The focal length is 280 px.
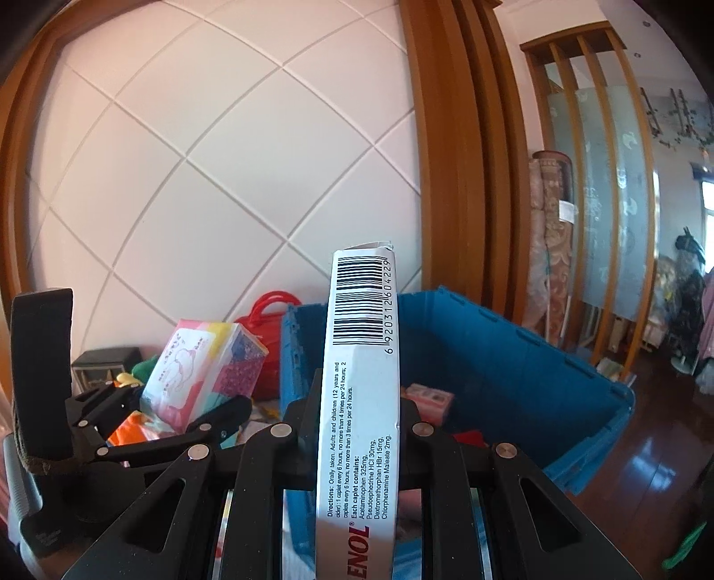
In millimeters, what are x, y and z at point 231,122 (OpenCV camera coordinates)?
(-359, -543, 633)

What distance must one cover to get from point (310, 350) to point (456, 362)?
35.5 cm

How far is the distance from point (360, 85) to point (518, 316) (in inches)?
42.40

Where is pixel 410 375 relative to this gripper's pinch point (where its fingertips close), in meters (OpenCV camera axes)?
(0.165, 0.164, 0.624)

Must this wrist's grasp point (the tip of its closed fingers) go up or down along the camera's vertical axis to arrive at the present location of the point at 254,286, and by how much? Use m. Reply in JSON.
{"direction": "up", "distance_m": 0.093}

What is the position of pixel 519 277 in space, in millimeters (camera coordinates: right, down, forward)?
(670, -108, 950)

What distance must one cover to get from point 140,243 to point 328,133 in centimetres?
67.2

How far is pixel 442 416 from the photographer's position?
58.8cm

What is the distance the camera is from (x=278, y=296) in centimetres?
74.6

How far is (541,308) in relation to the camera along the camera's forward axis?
3.227ft

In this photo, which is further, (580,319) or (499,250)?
(580,319)

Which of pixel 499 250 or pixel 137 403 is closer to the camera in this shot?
pixel 137 403

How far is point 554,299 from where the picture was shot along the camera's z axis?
100.7cm

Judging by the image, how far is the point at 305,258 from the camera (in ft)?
2.726

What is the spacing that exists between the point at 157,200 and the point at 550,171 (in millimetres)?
1522

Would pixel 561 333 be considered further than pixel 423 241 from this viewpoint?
Yes

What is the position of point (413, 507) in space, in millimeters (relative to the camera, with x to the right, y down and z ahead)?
(81, 263, 280)

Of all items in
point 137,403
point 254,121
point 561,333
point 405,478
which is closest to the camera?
point 405,478

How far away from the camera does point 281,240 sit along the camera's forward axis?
0.794 meters

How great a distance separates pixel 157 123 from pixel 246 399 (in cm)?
89.8

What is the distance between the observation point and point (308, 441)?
0.074 metres

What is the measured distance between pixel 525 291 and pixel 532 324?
173 millimetres

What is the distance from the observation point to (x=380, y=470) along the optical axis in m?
0.064

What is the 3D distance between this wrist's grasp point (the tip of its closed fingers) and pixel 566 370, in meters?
0.377

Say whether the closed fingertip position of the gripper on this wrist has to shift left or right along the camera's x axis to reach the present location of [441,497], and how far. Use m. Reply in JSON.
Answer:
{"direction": "right", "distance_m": 0.019}

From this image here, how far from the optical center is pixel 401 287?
970mm

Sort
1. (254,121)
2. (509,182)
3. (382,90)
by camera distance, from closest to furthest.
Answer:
(254,121), (382,90), (509,182)
